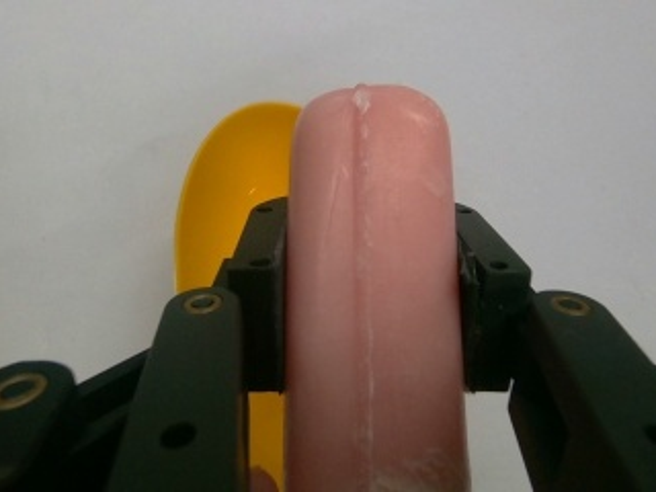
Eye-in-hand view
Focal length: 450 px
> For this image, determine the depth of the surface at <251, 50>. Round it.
21 centimeters.
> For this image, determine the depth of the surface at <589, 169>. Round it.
20 centimeters.
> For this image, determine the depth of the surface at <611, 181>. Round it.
20 centimeters.
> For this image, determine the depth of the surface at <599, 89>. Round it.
22 centimeters.
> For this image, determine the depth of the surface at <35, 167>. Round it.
18 centimeters.
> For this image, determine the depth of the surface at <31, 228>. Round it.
17 centimeters.
